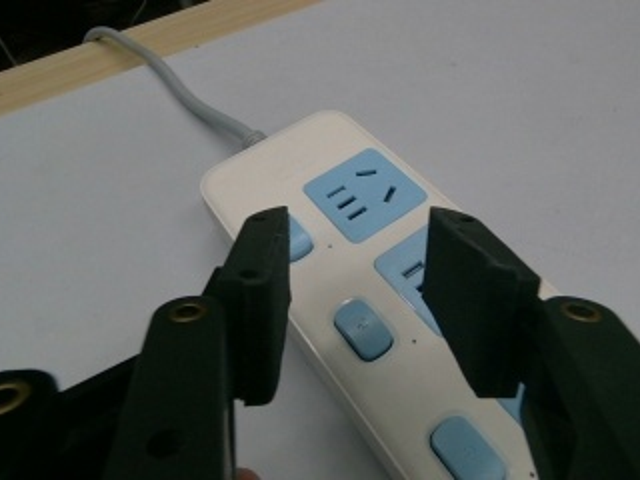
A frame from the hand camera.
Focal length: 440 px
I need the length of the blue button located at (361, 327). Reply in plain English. The true length of the blue button located at (361, 327), not its pixel size, is 1.8 cm.
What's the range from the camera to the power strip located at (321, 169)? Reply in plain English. Seen from the camera, the power strip located at (321, 169) lies at a depth of 16.5 cm.
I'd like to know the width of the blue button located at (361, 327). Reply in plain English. Width-wise, the blue button located at (361, 327) comes in at 1.1 cm.
